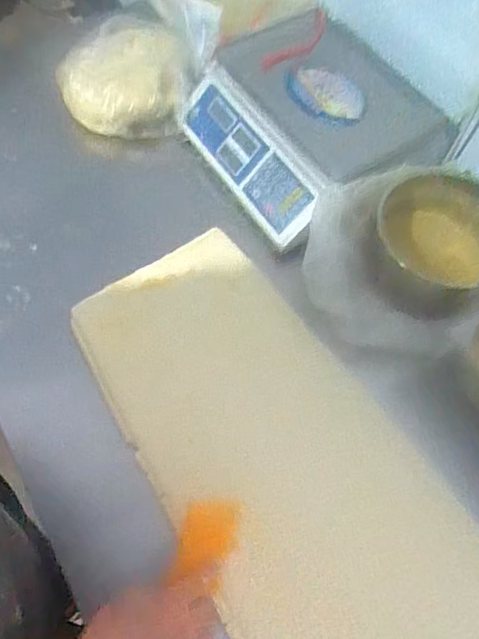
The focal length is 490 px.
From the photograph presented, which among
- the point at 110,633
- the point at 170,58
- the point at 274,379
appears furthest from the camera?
the point at 170,58

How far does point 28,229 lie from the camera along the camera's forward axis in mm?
811

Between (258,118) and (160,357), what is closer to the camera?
(160,357)

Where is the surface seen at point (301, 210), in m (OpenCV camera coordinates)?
(0.093, -0.165, 0.764)

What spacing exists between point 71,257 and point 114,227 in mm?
100

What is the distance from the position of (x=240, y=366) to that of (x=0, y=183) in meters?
0.566

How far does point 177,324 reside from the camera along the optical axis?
724mm

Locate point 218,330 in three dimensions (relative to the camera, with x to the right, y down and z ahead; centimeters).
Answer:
(-3.2, 1.8, 72.2)

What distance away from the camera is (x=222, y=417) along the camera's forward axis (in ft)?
2.296

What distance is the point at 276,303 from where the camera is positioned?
0.722 metres

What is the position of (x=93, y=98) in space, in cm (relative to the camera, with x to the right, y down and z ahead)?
(-25.6, -38.5, 87.5)

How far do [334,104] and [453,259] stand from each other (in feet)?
1.023

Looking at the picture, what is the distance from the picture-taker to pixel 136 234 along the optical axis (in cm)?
84.6

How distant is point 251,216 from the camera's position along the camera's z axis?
814mm

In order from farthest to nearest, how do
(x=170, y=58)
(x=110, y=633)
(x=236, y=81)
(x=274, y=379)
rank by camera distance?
(x=170, y=58) → (x=236, y=81) → (x=274, y=379) → (x=110, y=633)

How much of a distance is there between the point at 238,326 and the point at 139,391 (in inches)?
6.83

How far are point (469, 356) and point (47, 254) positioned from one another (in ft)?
2.135

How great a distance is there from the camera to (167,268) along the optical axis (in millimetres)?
762

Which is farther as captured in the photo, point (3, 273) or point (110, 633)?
point (3, 273)

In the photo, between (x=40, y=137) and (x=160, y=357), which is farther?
(x=40, y=137)

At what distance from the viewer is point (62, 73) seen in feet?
2.883

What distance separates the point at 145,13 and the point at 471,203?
2.567ft

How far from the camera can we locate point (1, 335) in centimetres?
72.8
